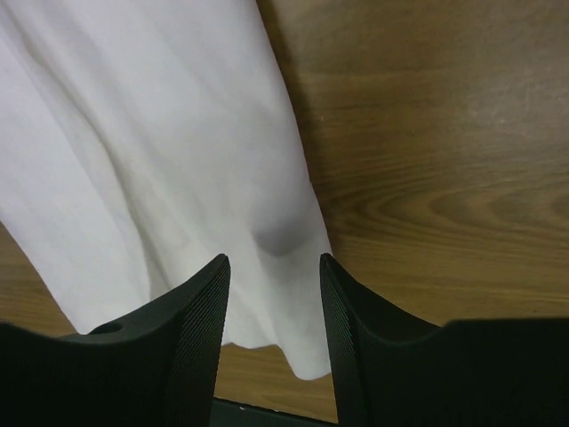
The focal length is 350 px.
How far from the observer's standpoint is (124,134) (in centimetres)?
16.4

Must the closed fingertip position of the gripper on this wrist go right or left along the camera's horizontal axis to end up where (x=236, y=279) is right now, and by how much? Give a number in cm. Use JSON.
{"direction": "left", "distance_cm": 2.2}

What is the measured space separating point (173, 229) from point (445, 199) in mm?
136

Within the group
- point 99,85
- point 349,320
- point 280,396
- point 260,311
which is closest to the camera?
point 349,320

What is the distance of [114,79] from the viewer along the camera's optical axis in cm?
14.9

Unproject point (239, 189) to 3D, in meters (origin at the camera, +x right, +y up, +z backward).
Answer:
(-0.021, 0.012, -0.159)

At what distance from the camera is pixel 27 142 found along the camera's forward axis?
0.616 feet

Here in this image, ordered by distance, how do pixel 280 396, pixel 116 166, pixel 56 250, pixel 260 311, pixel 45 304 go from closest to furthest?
pixel 116 166 → pixel 260 311 → pixel 56 250 → pixel 280 396 → pixel 45 304

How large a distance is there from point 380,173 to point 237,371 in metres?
0.196

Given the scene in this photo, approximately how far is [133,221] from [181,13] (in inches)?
4.47

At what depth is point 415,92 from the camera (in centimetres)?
12.0

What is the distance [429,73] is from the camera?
11.5 centimetres

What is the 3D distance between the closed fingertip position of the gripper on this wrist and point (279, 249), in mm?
17

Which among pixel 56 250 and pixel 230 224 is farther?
pixel 56 250

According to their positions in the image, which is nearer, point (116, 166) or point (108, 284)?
point (116, 166)

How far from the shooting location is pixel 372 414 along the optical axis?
0.224ft

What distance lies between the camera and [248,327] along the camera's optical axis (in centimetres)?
21.2

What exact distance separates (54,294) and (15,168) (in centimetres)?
10.8

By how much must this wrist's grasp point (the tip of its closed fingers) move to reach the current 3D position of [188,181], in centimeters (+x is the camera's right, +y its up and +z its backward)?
(-4.1, 3.6, -2.0)

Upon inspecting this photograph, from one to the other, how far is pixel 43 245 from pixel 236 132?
0.185 m

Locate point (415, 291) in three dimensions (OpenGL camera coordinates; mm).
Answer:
(62, -36, -167)

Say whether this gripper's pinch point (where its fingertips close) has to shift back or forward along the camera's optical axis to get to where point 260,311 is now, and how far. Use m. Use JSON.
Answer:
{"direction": "forward", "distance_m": 0.052}

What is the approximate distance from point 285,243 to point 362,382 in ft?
0.326

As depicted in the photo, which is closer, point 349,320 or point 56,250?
point 349,320

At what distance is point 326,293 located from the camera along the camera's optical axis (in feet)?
0.405

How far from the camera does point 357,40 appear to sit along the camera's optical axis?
11.7 centimetres

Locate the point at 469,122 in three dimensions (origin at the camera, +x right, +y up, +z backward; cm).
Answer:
(6.3, 3.2, -12.0)
